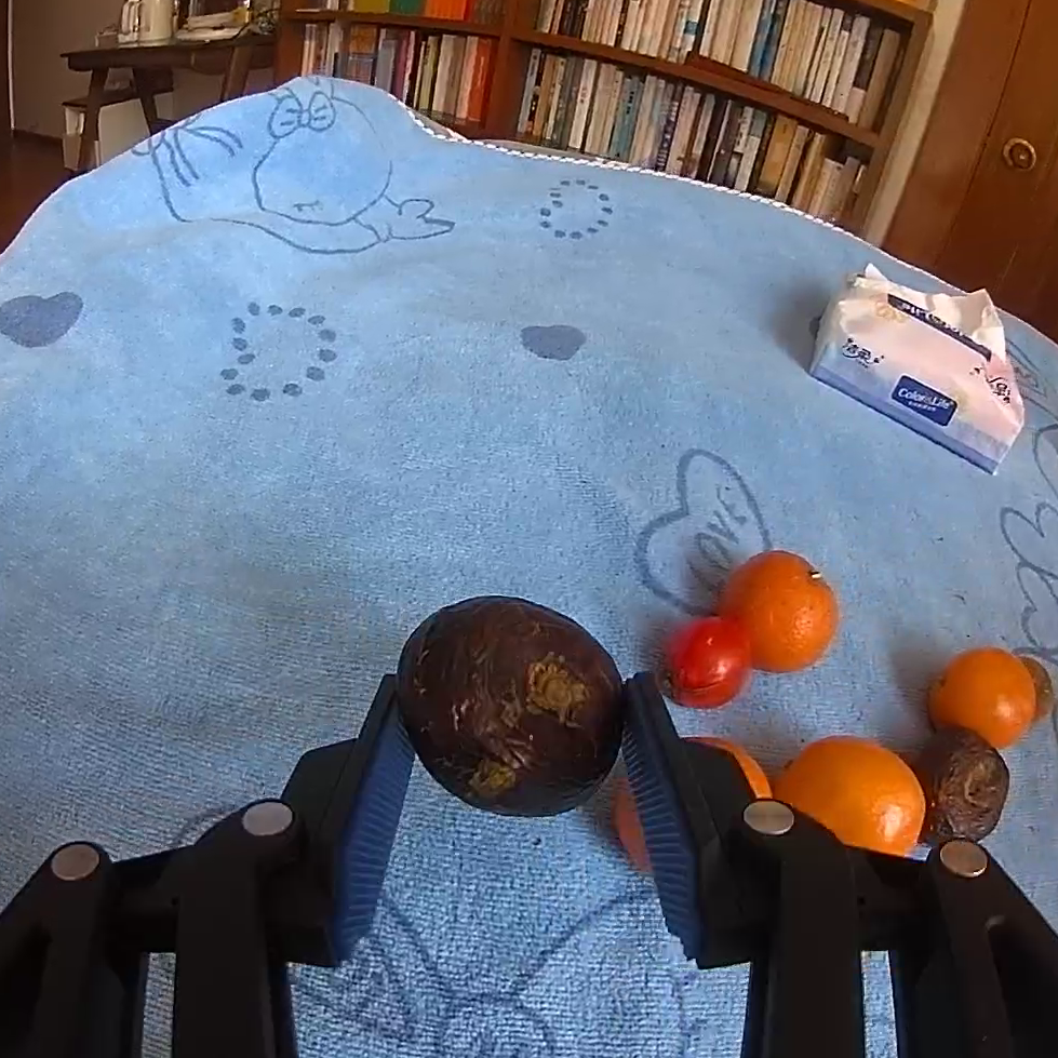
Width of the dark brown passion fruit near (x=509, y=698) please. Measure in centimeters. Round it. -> 4 cm
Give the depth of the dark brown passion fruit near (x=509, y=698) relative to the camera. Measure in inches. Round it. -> 4 in
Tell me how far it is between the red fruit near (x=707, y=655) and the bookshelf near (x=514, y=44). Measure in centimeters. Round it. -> 148 cm
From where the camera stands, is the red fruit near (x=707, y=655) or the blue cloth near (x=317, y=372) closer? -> the red fruit
